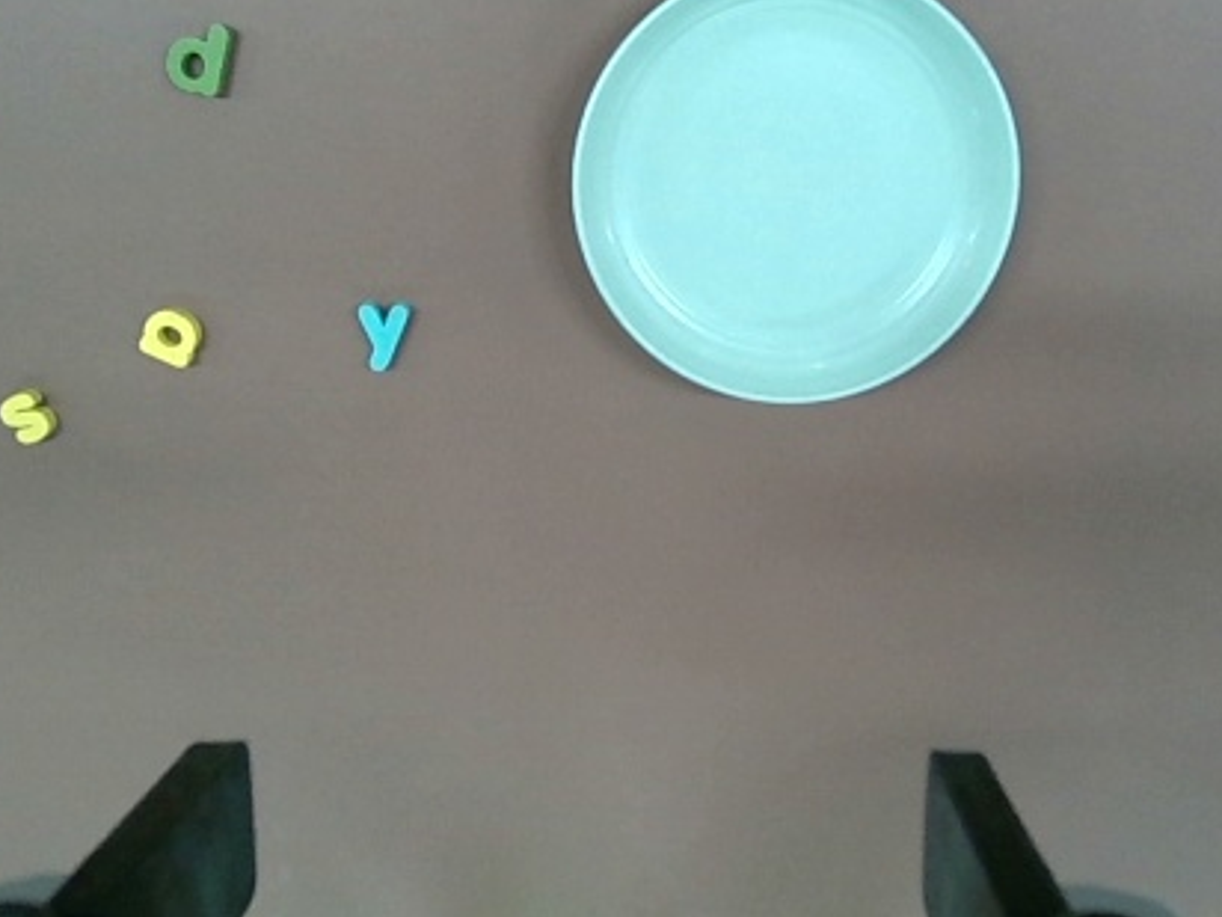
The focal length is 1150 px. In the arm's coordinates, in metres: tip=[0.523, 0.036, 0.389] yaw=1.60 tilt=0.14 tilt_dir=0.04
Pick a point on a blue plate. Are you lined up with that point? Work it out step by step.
Blue plate: pixel (796, 146)
Spot straight below the gripper: (641, 280)
Gap right in the image ≈ 0.072 m
Gap up in the image ≈ 0.061 m
Image right, in the arm's axes = (cos(yaw), sin(yaw)) = (cos(1.60), sin(1.60)) = (-0.029, 1.000)
Image up, in the arm's axes = (-sin(yaw), cos(yaw)) = (-1.000, -0.029)
Move = gap right × image right + gap up × image up = 0.072 × (-0.029, 1.000) + 0.061 × (-1.000, -0.029) = (-0.063, 0.070) m
Target = tip + move = (0.523, 0.036) + (-0.063, 0.070) = (0.460, 0.106) m
Distance to move = √((-0.063)² + 0.070²) = 0.094 m
Lined up (within 0.02 m)? 0.094 ≥ 0.02, so no
